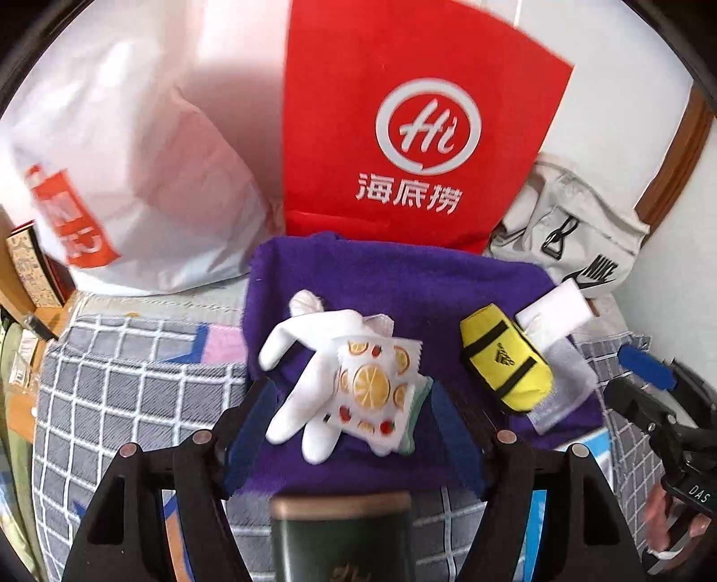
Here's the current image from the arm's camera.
Operator: Tell me the distance from the viewpoint to the white glove located at column 315, row 378. (in cm) Answer in a sentence.
Robot: The white glove located at column 315, row 378 is at a depth of 18.1 cm.
Operator: Can you tell how far the small yellow bag located at column 507, row 363 is from the camera? (in cm) Answer in a sentence.
Robot: The depth of the small yellow bag located at column 507, row 363 is 22.8 cm.
Operator: Which one is more in the foreground, the checked cover located at column 135, row 381 or the white plastic bag located at column 135, row 179? Answer in a sentence.
Robot: Comparing the checked cover located at column 135, row 381 with the white plastic bag located at column 135, row 179, the nearer to the camera is the white plastic bag.
Operator: Judging by depth only, is the red paper bag located at column 403, row 134 nearer to the viewer than the purple towel located at column 403, row 287? Yes or no?
Robot: yes
Operator: Give the range difference of the fruit-print pouch located at column 377, row 385 relative to the dark green tin located at column 341, row 537. (in cm) Answer in a sentence.
Robot: The extra depth of the fruit-print pouch located at column 377, row 385 over the dark green tin located at column 341, row 537 is 5.1 cm.
Operator: Check: the white foam block located at column 556, row 305 nearer than 55 cm to camera? Yes or no?
Robot: yes
Operator: Of the two, the point at column 296, row 155 and the point at column 313, row 472, which one is farther back? Answer in a sentence.
Robot: Of the point at column 296, row 155 and the point at column 313, row 472, the one sitting further away is the point at column 296, row 155.
